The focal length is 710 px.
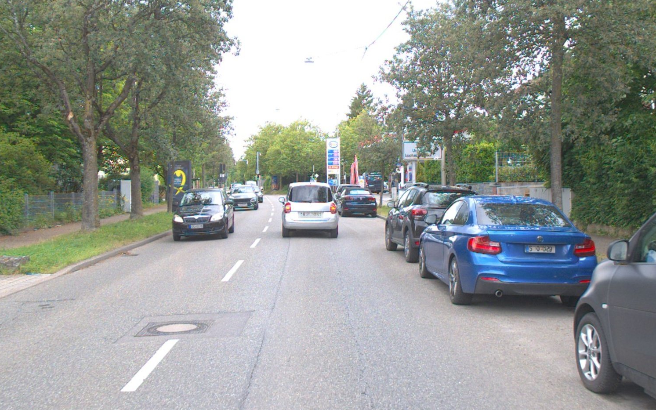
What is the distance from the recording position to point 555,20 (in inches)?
496

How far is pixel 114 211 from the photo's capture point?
35.4 meters

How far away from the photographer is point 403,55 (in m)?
23.6

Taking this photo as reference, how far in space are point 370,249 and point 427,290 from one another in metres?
6.26

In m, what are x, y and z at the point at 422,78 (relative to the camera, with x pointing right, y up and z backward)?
(2.92, 3.74, -21.80)

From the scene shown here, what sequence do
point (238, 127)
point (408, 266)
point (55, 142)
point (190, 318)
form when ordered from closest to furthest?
point (190, 318), point (408, 266), point (55, 142), point (238, 127)

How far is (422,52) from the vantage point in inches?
964

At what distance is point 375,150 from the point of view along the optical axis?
4319cm

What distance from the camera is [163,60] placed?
2113cm

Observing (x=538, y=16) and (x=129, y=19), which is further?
(x=129, y=19)

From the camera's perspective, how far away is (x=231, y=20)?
21.5 metres

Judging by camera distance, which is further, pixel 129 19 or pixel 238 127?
pixel 238 127

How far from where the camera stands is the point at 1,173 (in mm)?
26181

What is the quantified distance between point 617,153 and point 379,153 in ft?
79.2

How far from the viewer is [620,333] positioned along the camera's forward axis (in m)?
5.24

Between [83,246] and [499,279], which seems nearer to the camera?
[499,279]

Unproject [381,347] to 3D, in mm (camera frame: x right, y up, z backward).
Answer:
(516, -1308, -6893)

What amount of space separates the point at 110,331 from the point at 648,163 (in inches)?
520

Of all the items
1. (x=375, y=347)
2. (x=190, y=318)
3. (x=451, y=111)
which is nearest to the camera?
(x=375, y=347)

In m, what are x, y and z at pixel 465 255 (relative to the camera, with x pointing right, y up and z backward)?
(1.76, -0.62, -9.11)

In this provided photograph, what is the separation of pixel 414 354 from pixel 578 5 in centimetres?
854

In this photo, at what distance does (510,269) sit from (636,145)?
10.1 meters

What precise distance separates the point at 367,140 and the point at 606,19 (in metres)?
28.7
